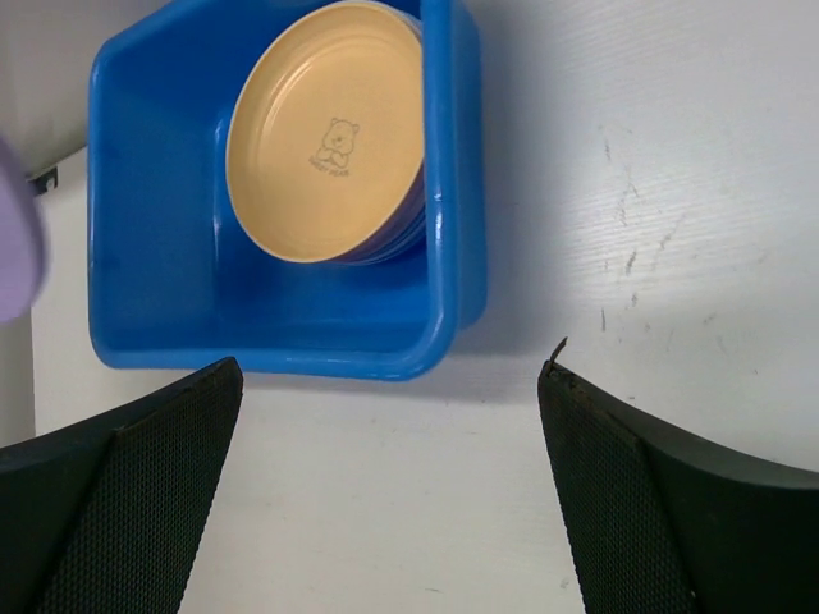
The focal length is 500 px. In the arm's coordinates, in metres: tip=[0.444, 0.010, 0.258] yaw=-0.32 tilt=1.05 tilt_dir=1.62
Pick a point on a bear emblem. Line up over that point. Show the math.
Bear emblem: pixel (339, 140)
Going straight down, the gripper lands at: (586, 354)
Error right in the image ≈ -0.169 m
Error up in the image ≈ 0.166 m
Image right, in the arm's axes = (cos(yaw), sin(yaw)) = (cos(-0.32), sin(-0.32)) = (0.949, -0.315)
Image up, in the arm's axes = (-sin(yaw), cos(yaw)) = (0.315, 0.949)
Move = error right × image right + error up × image up = -0.169 × (0.949, -0.315) + 0.166 × (0.315, 0.949) = (-0.108, 0.211) m
New position = tip + move = (0.444, 0.010) + (-0.108, 0.211) = (0.336, 0.221) m
Length of the move = √((-0.108)² + 0.211²) = 0.237 m
Lined up already (within 0.02 m)? 0.237 ≥ 0.02, so no
